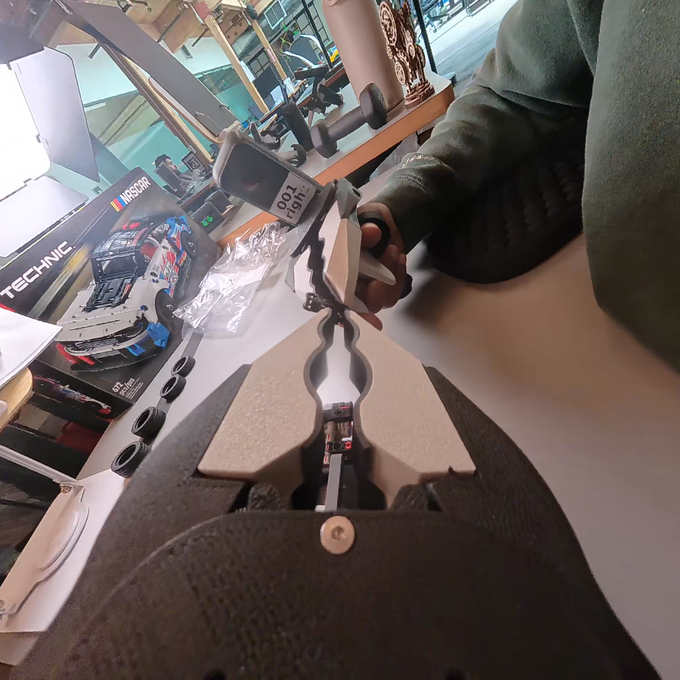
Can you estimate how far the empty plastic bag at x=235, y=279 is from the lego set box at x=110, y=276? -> Roughly 0.21 m.
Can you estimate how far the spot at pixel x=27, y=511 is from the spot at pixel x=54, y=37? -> Roughly 5.24 m.
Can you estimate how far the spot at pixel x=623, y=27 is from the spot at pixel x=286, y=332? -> Roughly 0.38 m.
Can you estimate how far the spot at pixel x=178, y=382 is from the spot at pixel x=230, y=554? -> Roughly 0.48 m.
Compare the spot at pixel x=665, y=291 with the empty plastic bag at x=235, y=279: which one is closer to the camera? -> The spot at pixel x=665, y=291.
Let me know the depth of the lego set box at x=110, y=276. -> Roughly 0.51 m.
